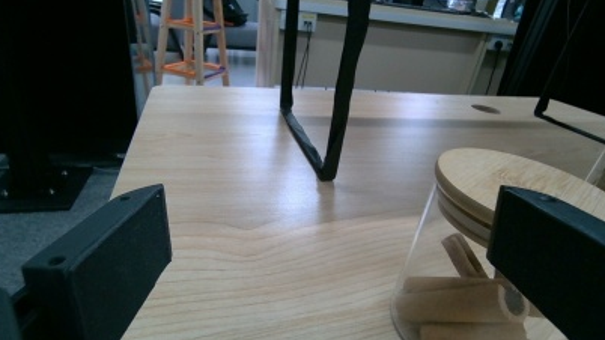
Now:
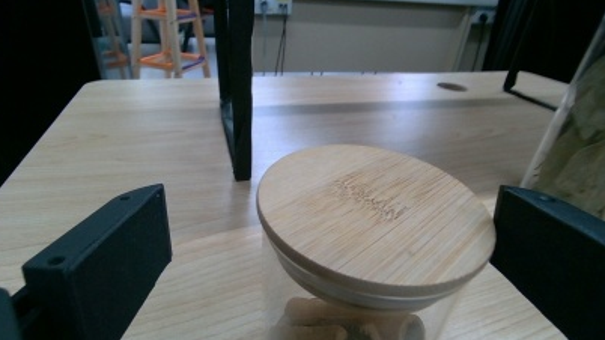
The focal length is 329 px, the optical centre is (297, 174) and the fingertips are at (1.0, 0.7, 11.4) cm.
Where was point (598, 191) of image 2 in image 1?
out of view
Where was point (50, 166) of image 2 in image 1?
[153, 158]
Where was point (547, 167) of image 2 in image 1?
[604, 183]
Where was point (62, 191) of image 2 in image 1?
[172, 180]
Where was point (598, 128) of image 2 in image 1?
out of view
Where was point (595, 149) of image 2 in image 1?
out of view
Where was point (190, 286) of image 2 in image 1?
[313, 264]
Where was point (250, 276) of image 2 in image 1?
[362, 259]
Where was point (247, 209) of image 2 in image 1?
[338, 205]
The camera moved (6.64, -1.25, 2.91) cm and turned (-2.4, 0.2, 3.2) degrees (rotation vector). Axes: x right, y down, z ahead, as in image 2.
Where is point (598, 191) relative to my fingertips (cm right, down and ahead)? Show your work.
Same point in image 1: out of view, so can't triangulate
Estimated depth ≈ 24.5 cm
Right of the camera ≈ 22.7 cm
Down from the camera ≈ 1.3 cm
Offset = (right, down, depth) − fingertips = (22.7, 1.3, 24.5) − (1.0, 0.7, 11.4) = (21.7, 0.6, 13.1) cm
Between the fingers? no
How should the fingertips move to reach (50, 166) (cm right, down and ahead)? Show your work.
Same point in image 1: (153, 158)
Lens distortion: small
Without the rotation = (153, 158) rotated by (2.4, -0.2, -3.2) degrees = (150, 152)
Disparity in x = 150 − 50 = 100 px
Pixels from centre = 150 − 297 = -147 px
Depth = (focal length × move right − pixels from centre × move ahead) / disparity = (329 × 6.64 − (-147) × 2.91) / 100 = (2184.56 − (-427.77)) / 100 = 2612.33 / 100 = 26.1 cm
Right of the camera ≈ -19.9 cm
Down from the camera ≈ -0.7 cm
Offset = (right, down, depth) − fingertips = (-19.9, -0.7, 26.1) − (1.0, 0.7, 11.4) = (-20.9, -1.4, 14.7) cm
Between the fingers? no
